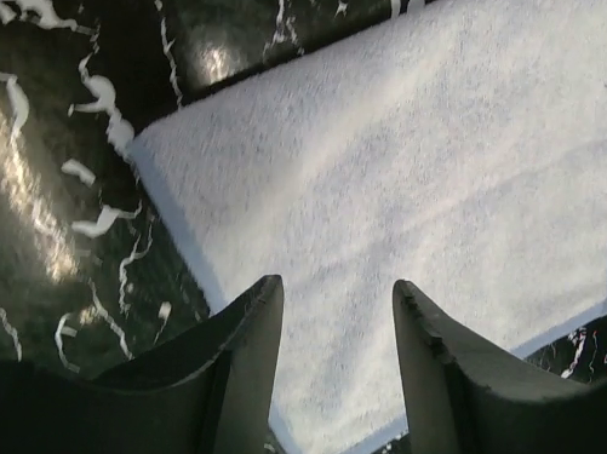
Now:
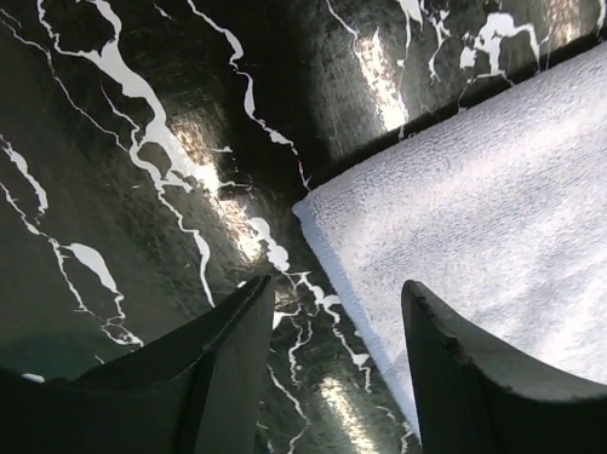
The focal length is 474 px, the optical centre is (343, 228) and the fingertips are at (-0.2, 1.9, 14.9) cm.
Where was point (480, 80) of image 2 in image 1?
out of view
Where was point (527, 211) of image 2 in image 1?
[368, 159]
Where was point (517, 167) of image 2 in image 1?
[363, 114]
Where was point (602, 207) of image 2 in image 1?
[434, 162]
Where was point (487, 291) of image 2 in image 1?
[330, 244]
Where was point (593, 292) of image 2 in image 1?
[426, 248]
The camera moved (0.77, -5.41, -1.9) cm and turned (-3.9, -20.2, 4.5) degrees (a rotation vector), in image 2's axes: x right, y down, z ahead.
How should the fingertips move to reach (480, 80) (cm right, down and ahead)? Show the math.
In image 1: out of view, so can't triangulate
Depth by eye ≈ 18.2 cm
Right of the camera = (x − centre x) × depth / focal length = (480 − 343) × 18.2 / 474 = 5.3 cm
Down from the camera = (y − centre y) × depth / focal length = (80 − 228) × 18.2 / 474 = -5.7 cm
From the fingertips = (right, down, depth) − fingertips = (5.3, -5.7, 18.2) − (-0.2, 1.9, 14.9) = (5.5, -7.6, 3.3) cm
Between the fingers? no
